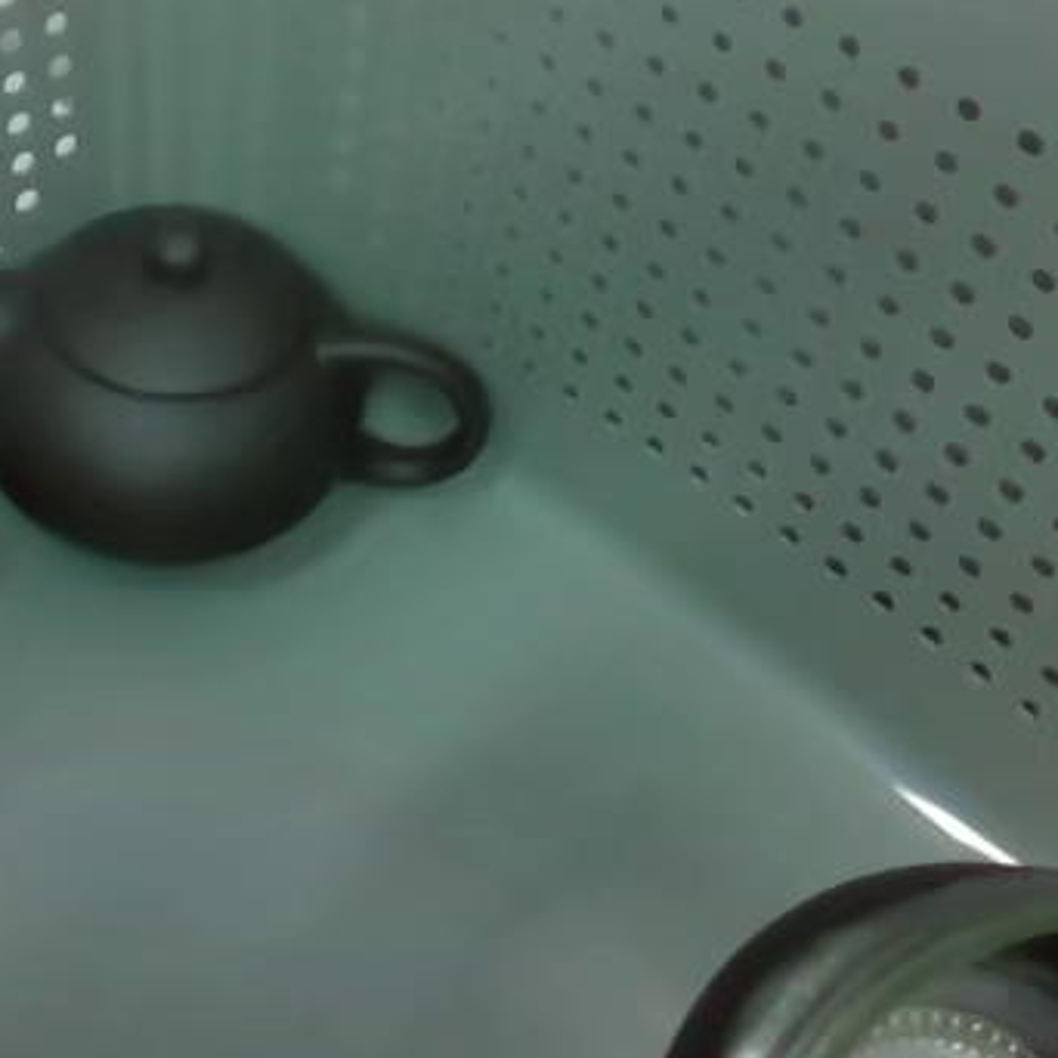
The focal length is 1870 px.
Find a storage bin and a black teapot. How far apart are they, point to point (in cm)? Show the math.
Storage bin: pixel (802, 187), depth ~ 30.9 cm
Black teapot: pixel (168, 382), depth ~ 36.0 cm
Offset in the image plane ~ 11.2 cm
Depth offset = 36.0 - 30.9 = 5.1 cm
Straight-line distance = sqrt(offset in the image plane**2 + depth offset**2) = sqrt(11.2**2 + 5.1**2) = 12.3 cm
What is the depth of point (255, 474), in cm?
36.8
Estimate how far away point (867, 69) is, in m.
0.29
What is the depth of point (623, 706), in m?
0.36
